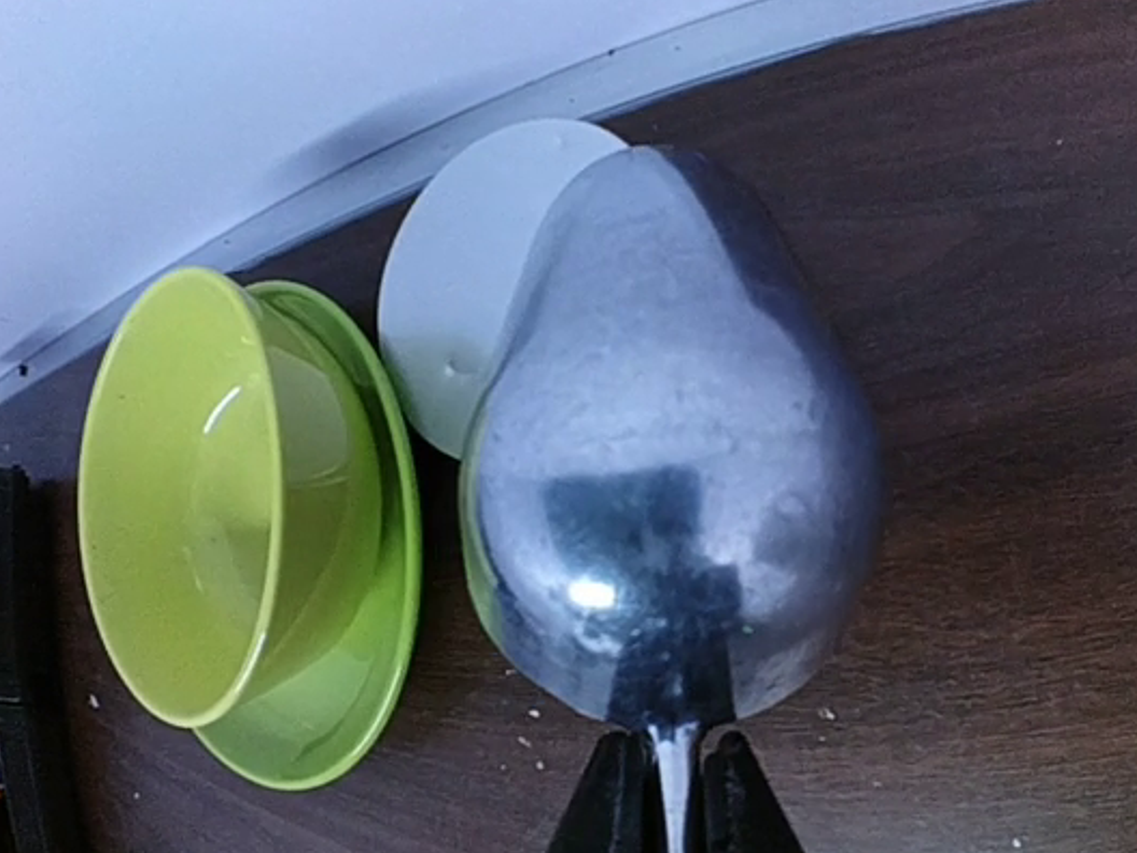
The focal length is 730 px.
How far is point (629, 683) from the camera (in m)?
0.075
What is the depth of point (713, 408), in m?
0.074
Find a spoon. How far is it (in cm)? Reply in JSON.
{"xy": [675, 472], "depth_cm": 7.3}
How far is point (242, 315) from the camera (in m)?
0.138
